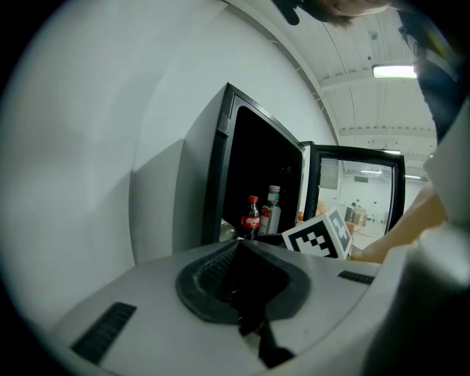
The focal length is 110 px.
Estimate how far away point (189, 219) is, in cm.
22.9
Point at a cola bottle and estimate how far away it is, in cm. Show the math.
Pixel: (250, 218)
Endpoints: (241, 216), (259, 218)
Apparent span = √((259 - 241)² + (218 - 216)²) = 18 px
Physical span ≈ 5.6 cm
Depth = focal length × physical span / apparent span = 110 × 5.6 / 18 = 34.2 cm
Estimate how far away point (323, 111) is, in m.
1.796
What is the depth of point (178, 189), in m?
0.389
